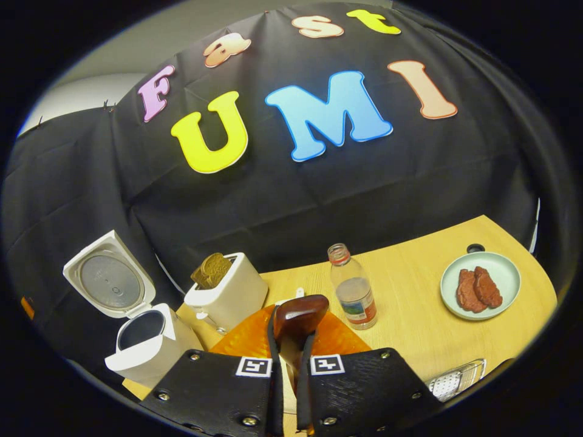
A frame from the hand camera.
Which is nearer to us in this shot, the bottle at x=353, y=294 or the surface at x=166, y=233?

The bottle at x=353, y=294 is nearer the lens.

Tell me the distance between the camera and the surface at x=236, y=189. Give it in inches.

Roughly 26.7 inches.

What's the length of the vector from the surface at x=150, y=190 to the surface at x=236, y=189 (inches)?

Estimated: 17.1 inches.

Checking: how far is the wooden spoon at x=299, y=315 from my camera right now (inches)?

The camera is 3.4 inches from the wooden spoon at x=299, y=315.

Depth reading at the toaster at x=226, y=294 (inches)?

About 15.9 inches from the camera.

